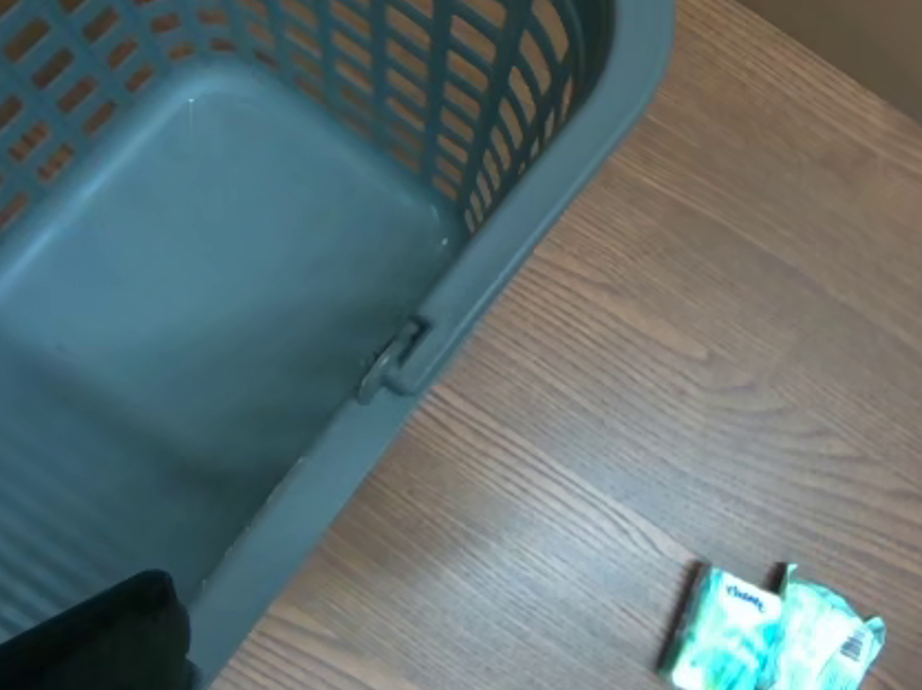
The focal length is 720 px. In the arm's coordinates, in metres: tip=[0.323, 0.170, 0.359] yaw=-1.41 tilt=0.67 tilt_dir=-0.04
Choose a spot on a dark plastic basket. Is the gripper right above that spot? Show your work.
Dark plastic basket: pixel (208, 179)
Spot straight below the gripper: (441, 530)
Offset right in the image ≈ -0.152 m
Offset up in the image ≈ 0.211 m
Image right, in the arm's axes = (cos(yaw), sin(yaw)) = (cos(-1.41), sin(-1.41)) = (0.160, -0.987)
Image up, in the arm's axes = (-sin(yaw), cos(yaw)) = (0.987, 0.160)
Move = offset right * image right + offset up * image up = -0.152 * (0.160, -0.987) + 0.211 * (0.987, 0.160) = (0.184, 0.184) m
New position = tip + move = (0.323, 0.170) + (0.184, 0.184) = (0.507, 0.354) m
Distance to move = sqrt(0.184^2 + 0.184^2) = 0.260 m
Lined up (within 0.02 m)? 0.260 >= 0.02, so no
